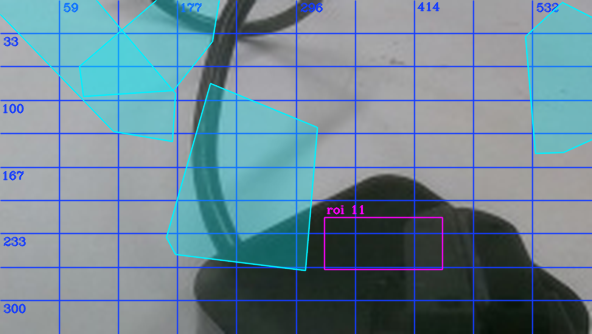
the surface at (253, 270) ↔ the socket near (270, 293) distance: 0.006 meters
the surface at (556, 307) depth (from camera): 0.075 meters
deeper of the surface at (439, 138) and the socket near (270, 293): the surface at (439, 138)
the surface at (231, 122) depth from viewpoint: 0.254 meters
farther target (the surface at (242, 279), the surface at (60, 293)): the surface at (60, 293)
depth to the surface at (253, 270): 0.115 meters
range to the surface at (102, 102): 0.257 meters
